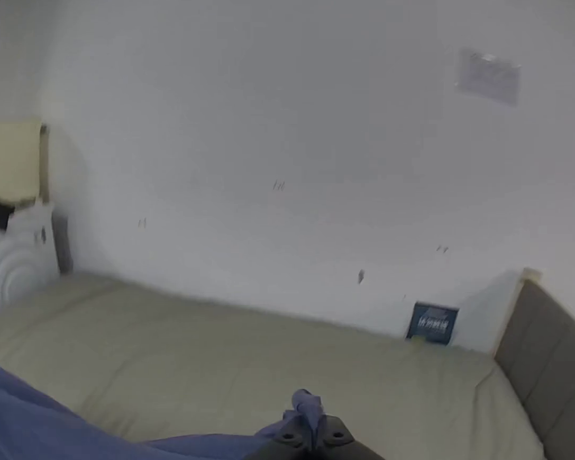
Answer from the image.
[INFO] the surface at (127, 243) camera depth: 53.7 inches.
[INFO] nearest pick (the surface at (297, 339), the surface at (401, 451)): The surface at (401, 451).
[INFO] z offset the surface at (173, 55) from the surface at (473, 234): 7.5 inches.
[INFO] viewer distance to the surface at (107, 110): 50.0 inches.
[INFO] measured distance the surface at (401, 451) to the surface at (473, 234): 30.6 inches.
